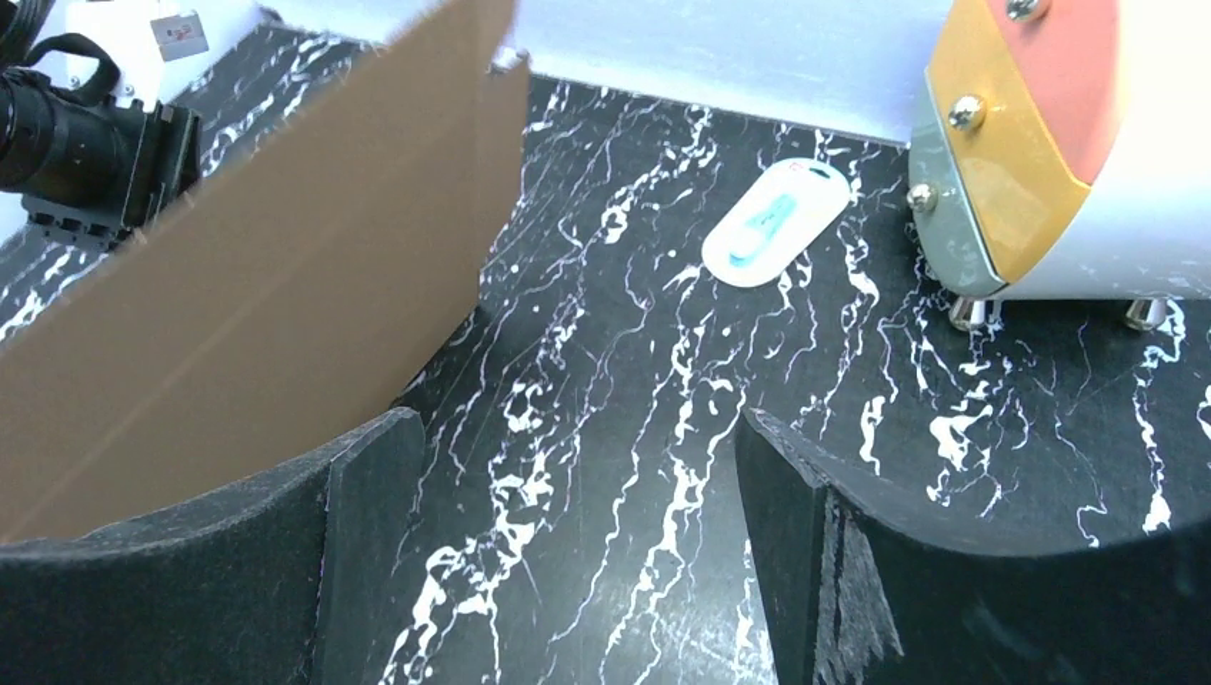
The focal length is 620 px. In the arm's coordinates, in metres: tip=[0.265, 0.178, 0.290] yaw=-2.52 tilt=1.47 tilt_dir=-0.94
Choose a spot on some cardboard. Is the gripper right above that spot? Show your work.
Cardboard: at (242, 338)
Going straight down, the gripper lands at: (637, 631)
Gap right in the picture ~ -0.164 m
Gap up in the picture ~ 0.092 m
Picture right, in the arm's axes = (cos(yaw), sin(yaw)) = (cos(-2.52), sin(-2.52)) = (-0.813, -0.582)
Picture up, in the arm's axes = (-sin(yaw), cos(yaw)) = (0.582, -0.813)
Move = gap right * picture right + gap up * picture up = -0.164 * (-0.813, -0.582) + 0.092 * (0.582, -0.813) = (0.187, 0.021) m
New position = tip + move = (0.265, 0.178) + (0.187, 0.021) = (0.452, 0.199) m
Distance to move = sqrt(0.187**2 + 0.021**2) = 0.188 m
Lined up (within 0.02 m)? 0.188 >= 0.02, so no
